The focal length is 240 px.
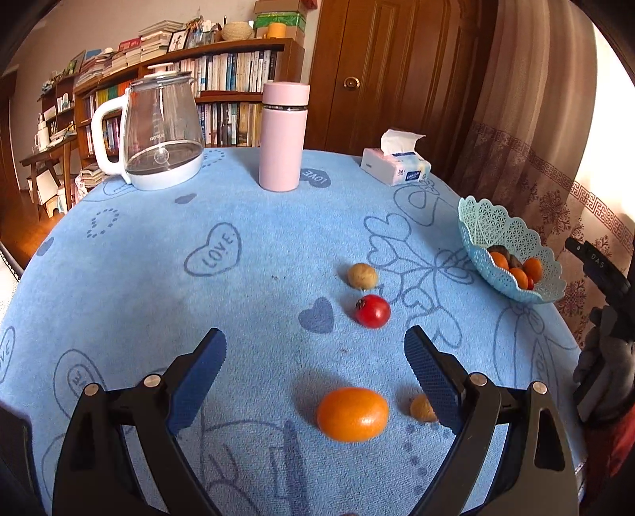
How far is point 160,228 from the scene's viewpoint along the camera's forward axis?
24.8cm

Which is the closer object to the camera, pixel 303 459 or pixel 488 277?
pixel 303 459

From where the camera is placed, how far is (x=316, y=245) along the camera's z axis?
270 mm

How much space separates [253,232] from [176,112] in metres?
0.250

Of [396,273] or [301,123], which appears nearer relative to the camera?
[396,273]

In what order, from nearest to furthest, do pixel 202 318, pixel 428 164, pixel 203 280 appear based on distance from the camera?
pixel 202 318, pixel 203 280, pixel 428 164

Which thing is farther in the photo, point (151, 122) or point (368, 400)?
point (151, 122)

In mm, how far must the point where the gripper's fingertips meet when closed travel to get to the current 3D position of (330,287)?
99

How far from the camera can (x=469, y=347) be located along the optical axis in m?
0.190

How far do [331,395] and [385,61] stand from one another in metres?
1.259

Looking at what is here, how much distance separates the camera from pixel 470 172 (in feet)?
2.705

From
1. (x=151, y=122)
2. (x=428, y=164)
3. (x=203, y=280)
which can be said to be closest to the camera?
(x=203, y=280)

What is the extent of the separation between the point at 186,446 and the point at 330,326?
14.6 cm

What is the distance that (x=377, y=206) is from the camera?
0.355m

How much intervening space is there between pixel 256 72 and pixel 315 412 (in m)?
1.159

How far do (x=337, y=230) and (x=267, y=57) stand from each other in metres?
0.969

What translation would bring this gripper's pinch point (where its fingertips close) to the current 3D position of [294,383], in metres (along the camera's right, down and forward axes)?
(-0.014, 0.051, 0.025)

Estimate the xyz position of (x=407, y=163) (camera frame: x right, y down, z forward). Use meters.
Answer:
(0.178, -0.189, 0.420)

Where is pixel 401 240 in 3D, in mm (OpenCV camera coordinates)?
(111, -27, 300)

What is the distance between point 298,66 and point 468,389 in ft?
3.867

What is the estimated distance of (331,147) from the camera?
1.138 meters

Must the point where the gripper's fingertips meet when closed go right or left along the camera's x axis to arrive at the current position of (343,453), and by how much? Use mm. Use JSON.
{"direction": "right", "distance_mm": 18}

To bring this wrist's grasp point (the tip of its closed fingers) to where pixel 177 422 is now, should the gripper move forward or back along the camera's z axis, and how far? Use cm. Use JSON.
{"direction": "back", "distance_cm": 7.3}

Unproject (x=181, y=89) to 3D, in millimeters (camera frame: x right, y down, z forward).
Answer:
(-210, -269, 269)

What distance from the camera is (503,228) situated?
0.333 metres

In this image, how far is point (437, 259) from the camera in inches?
11.18

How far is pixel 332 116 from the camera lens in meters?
1.038
